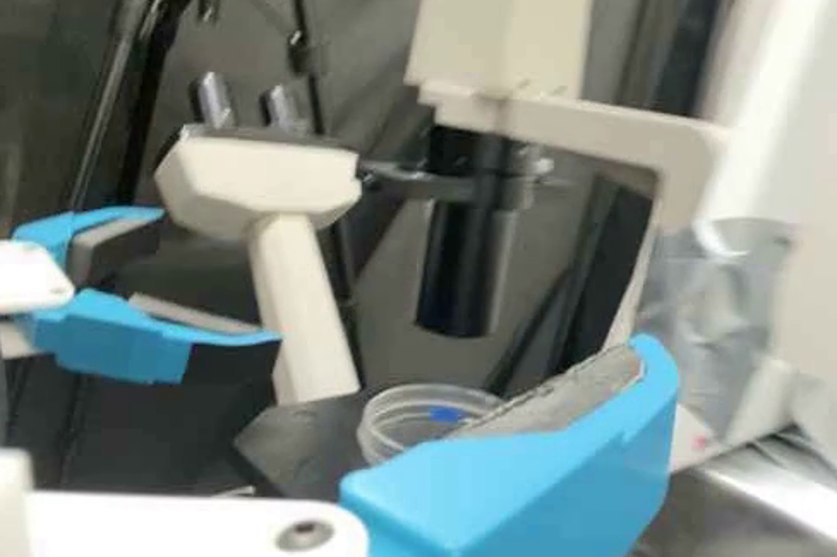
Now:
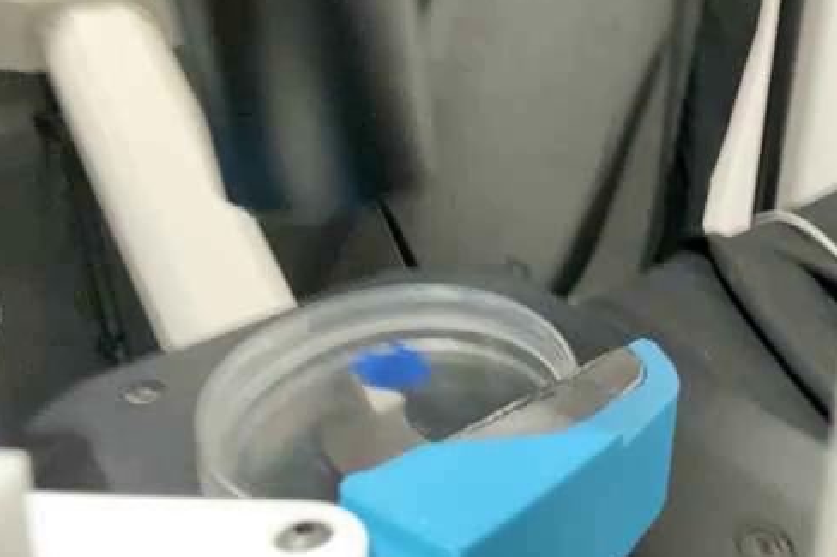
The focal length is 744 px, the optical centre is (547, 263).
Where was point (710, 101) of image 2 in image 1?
[594, 320]
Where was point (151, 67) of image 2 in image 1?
[310, 254]
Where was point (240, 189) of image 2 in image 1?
[432, 328]
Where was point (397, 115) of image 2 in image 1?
[492, 312]
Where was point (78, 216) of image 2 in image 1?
hidden
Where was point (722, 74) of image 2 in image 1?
[605, 302]
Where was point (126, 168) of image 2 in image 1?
[293, 305]
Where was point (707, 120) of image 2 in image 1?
[589, 334]
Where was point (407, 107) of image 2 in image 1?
[496, 310]
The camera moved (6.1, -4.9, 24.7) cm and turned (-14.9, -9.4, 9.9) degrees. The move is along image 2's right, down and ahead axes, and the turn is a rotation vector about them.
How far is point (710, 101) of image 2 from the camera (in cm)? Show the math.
Same point in image 1: (594, 320)
Lens distortion: small
Without the rotation = (594, 320) rotated by (14.9, 9.4, -9.9) degrees = (713, 104)
Parallax in x = 713 − 710 = 3 px, too small to triangulate
Estimated depth ≈ 97.1 cm
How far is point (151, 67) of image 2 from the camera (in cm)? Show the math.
Same point in image 1: (310, 254)
Lens distortion: small
Without the rotation = (310, 254) rotated by (14.9, 9.4, -9.9) degrees = (419, 91)
Parallax in x = 419 − 151 = 268 px
Pixels from centre = 419 − 547 = -128 px
Depth = (focal length × move right − pixels from centre × move ahead) ÷ parallax = (744 × 6.1 − (-128) × 24.7) ÷ 268 = (4538.4 − (-3161.6)) ÷ 268 = 7700 ÷ 268 = 28.7 cm
